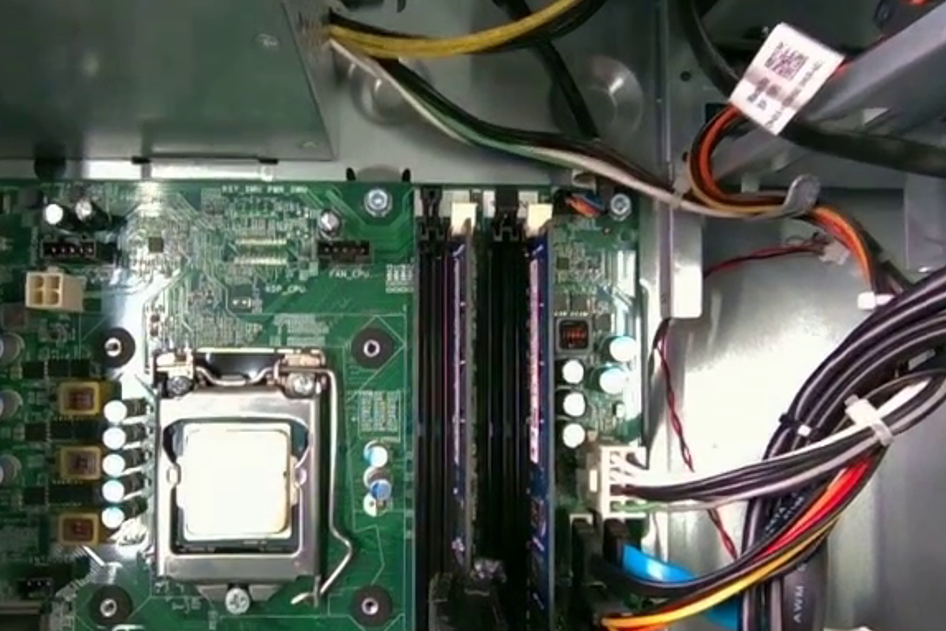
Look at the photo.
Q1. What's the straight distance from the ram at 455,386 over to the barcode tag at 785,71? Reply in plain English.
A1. Approximately 11.0 cm.

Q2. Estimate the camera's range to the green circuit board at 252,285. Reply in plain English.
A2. Its depth is about 19.3 cm.

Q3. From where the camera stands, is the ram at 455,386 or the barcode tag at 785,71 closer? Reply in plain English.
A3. The barcode tag is nearer.

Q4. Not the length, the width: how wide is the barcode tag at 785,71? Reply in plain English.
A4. My estimate is 1.3 cm.

